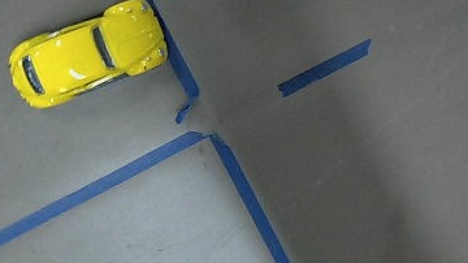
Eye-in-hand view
Guess how far the yellow beetle car is from the lens. No need to be exact. Tell me briefly.
Answer:
The yellow beetle car sits 391 millimeters from the camera.
Not the length, the width: how wide is the yellow beetle car? No need to be exact. Tell me briefly.
Answer:
For the yellow beetle car, the width is 42 millimeters.
how long is the thing, the yellow beetle car
No need to be exact. Tell me briefly.
Answer:
The estimate for the length of the yellow beetle car is 106 millimeters.
